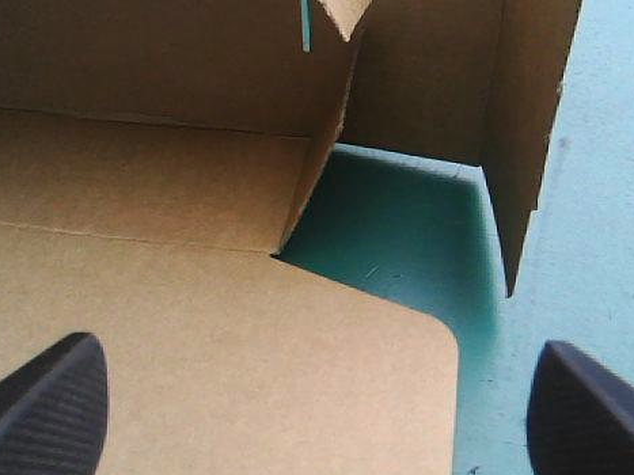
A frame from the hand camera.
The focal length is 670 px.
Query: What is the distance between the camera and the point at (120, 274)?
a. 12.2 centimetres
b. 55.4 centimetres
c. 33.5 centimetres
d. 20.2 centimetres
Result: c
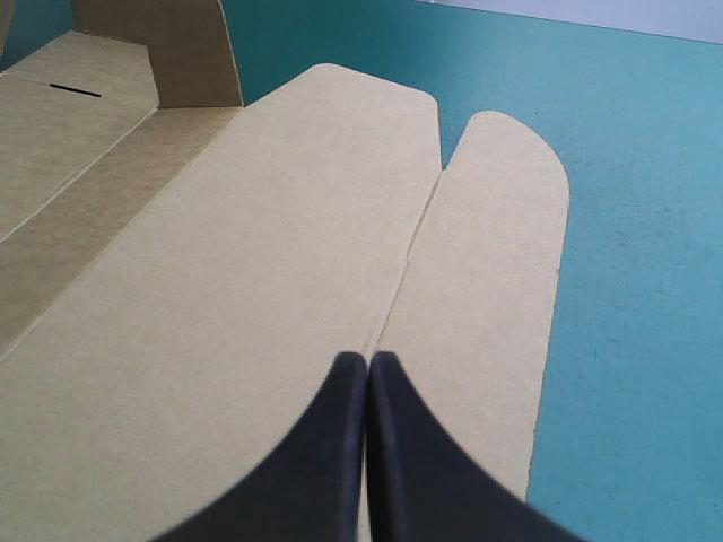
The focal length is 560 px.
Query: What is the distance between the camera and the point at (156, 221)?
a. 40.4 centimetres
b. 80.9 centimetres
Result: a
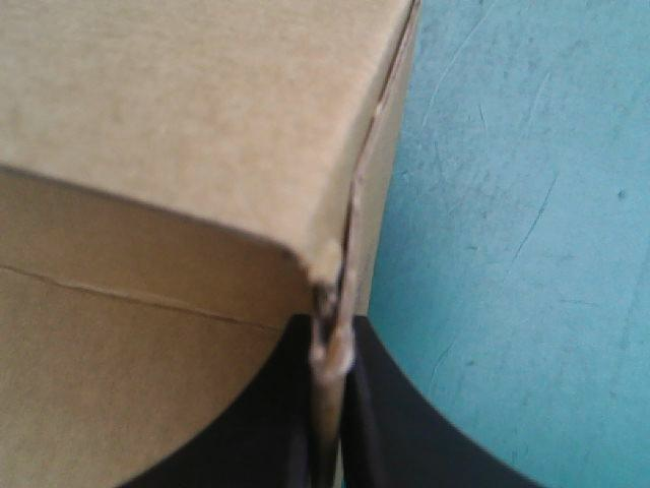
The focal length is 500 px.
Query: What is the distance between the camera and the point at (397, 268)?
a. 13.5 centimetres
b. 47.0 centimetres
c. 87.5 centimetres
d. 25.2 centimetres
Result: d
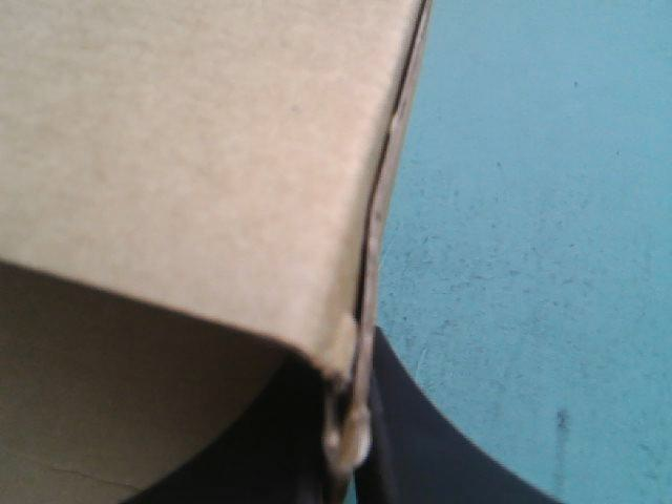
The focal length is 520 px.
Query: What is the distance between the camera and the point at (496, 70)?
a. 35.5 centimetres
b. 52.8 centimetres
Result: a
